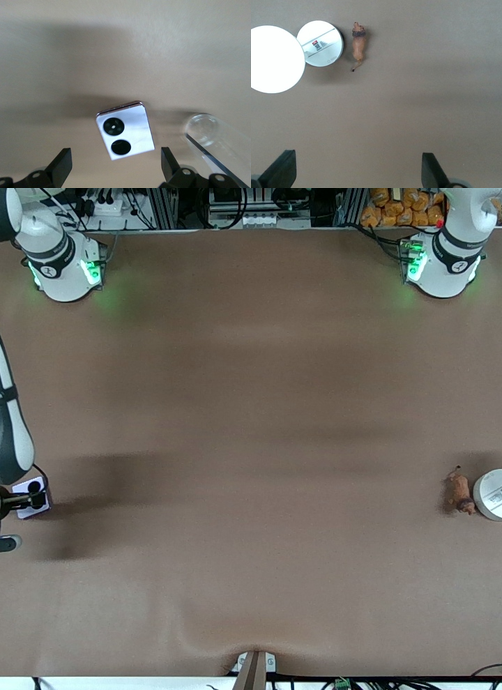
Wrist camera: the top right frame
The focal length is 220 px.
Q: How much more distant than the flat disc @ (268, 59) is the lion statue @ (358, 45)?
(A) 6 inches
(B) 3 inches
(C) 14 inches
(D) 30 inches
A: (A)
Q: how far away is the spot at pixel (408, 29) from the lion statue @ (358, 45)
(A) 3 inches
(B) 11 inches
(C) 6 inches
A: (C)
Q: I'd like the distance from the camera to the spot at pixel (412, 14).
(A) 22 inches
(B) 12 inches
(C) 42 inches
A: (A)
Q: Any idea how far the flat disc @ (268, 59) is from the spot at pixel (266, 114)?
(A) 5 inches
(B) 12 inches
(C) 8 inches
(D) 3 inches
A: (B)
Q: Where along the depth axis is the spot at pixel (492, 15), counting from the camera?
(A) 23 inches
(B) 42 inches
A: (A)
